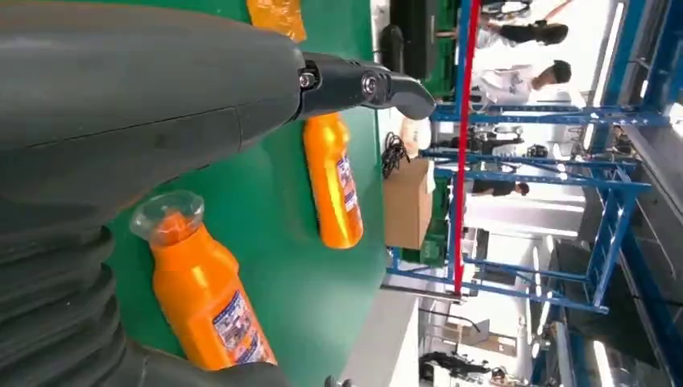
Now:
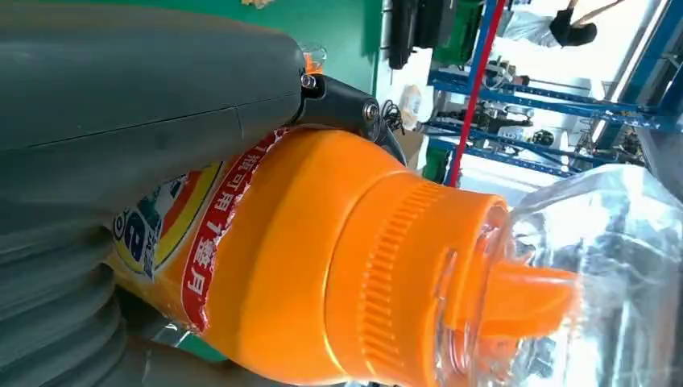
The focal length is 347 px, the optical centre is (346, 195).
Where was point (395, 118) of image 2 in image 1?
[398, 147]
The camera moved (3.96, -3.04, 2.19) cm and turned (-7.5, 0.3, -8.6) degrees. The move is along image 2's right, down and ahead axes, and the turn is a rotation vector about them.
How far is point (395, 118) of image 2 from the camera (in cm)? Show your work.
Match in image 1: (398, 147)
Lens distortion: small
With the camera's turn undone = (398, 147) rotated by (7.5, -0.3, 8.6) degrees = (408, 108)
Disparity in x = 408 - 395 = 13 px
Pixels from centre = 408 - 346 = 62 px
Depth = (focal length * move right - pixels from centre * move ahead) / disparity = (347 * 3.96 - 62 * 2.19) / 13 = (1374.12 - 135.78) / 13 = 1238.34 / 13 = 95.3 cm
